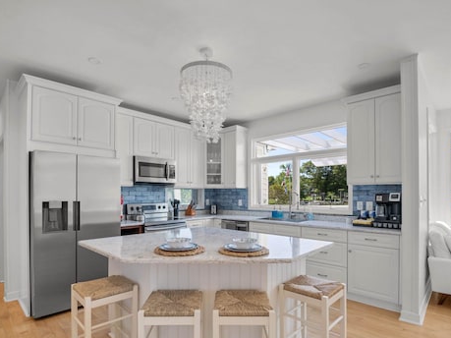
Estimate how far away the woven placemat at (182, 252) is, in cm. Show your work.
Edge pixels: (154, 252), (204, 251)
Physical size ≈ 33.4 cm
Size in the image = √((204 − 154)² + (252 − 251)²) = 50 px
Focal length ≈ 280 px
Distance from the camera = focal length × physical size ÷ size in the image = 280 × 33.4 ÷ 50 = 187.0 cm
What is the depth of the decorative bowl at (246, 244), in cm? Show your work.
Edge pixels: (232, 243), (256, 243)
Physical size ≈ 17.2 cm
Size in the image = 256 − 232 = 24 px
Distance from the camera = focal length × physical size ÷ size in the image = 280 × 17.2 ÷ 24 = 200.7 cm
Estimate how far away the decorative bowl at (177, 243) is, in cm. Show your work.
Edge pixels: (163, 245), (194, 245)
Physical size ≈ 21.9 cm
Size in the image = 194 − 163 = 31 px
Distance from the camera = focal length × physical size ÷ size in the image = 280 × 21.9 ÷ 31 = 197.8 cm
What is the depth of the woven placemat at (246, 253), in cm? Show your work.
Edge pixels: (218, 252), (269, 252)
Physical size ≈ 33.7 cm
Size in the image = 269 − 218 = 51 px
Distance from the camera = focal length × physical size ÷ size in the image = 280 × 33.7 ÷ 51 = 185.0 cm
